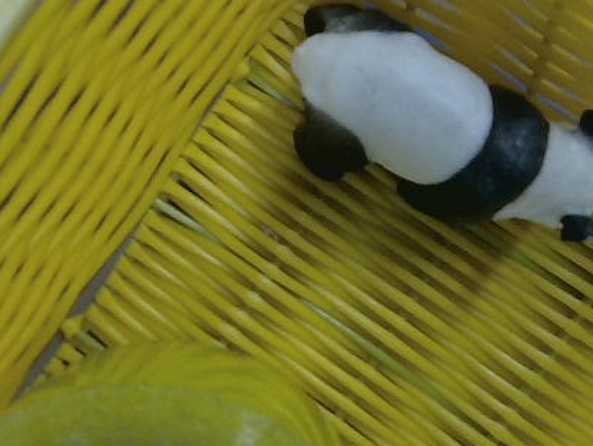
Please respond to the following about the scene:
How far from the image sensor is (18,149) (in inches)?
5.66

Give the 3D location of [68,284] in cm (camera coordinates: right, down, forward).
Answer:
(-6.1, 1.6, 18.1)

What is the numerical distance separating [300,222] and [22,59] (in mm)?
83

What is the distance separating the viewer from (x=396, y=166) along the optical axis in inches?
6.18

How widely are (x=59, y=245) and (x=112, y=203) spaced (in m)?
0.02

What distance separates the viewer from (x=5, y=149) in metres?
0.14

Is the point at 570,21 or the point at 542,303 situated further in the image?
the point at 542,303

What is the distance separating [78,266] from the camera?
179 millimetres

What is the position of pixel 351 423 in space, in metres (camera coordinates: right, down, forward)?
(0.015, 0.054, 0.188)

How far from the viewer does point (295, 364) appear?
0.19 m

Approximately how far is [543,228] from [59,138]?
0.419ft

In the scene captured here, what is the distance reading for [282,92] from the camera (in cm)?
18.9

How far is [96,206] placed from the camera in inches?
6.81

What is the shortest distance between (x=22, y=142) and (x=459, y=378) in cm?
12.6

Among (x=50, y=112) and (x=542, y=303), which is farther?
(x=542, y=303)

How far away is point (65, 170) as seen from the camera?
15.7cm

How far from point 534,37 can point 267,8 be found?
0.07m

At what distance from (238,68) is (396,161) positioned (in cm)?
5.9

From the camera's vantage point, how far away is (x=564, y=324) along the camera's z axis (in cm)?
18.8

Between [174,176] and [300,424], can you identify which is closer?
[300,424]

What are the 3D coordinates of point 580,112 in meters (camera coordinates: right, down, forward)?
(0.073, -0.028, 0.176)
